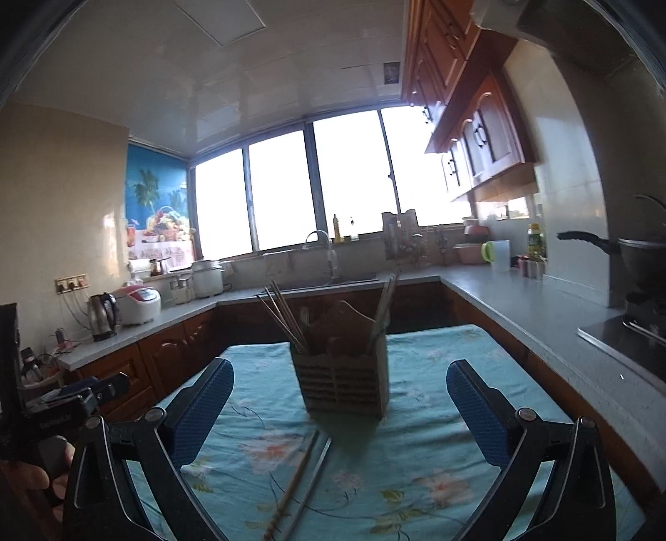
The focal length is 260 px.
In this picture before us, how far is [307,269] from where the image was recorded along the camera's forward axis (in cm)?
198.6

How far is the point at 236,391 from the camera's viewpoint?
0.50 meters

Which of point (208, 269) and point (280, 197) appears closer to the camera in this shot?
point (208, 269)

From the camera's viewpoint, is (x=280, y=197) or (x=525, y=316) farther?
(x=280, y=197)

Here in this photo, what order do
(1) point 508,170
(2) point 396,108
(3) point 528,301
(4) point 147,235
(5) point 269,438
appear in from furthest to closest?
(2) point 396,108
(4) point 147,235
(1) point 508,170
(3) point 528,301
(5) point 269,438

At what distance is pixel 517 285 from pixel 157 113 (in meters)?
2.48

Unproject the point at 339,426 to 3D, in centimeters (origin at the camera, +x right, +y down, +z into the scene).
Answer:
(0.3, 22.2, 36.2)

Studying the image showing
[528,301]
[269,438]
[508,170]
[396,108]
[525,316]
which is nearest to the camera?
[269,438]

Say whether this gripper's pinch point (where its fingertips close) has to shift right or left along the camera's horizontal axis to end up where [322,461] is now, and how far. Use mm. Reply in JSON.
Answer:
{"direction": "left", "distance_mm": 23}

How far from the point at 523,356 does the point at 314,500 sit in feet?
1.66

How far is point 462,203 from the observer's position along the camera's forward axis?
1877 millimetres

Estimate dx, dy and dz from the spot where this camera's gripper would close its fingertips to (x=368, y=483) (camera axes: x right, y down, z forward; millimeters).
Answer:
(35, 200, 109)

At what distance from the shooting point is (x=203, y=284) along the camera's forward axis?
1841 millimetres

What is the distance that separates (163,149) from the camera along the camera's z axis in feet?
5.89

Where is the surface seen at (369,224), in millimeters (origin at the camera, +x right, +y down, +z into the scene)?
(254, -503, 2046)

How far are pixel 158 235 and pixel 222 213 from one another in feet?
2.26

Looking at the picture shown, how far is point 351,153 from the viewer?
200.6 cm

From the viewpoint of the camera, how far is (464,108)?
3.169 ft

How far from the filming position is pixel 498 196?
140.2cm

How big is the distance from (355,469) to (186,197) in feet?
8.97

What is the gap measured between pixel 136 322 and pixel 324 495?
1369 millimetres

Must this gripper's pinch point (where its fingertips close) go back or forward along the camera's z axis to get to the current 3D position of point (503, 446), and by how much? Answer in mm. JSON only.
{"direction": "back", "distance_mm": 76}

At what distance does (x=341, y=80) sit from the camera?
4.826ft

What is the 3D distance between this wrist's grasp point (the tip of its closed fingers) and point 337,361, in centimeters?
25.8

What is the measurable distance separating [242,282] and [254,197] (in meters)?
0.80

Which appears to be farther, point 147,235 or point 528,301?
point 147,235

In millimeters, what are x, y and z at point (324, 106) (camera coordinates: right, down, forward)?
(-126, -1587, 1865)
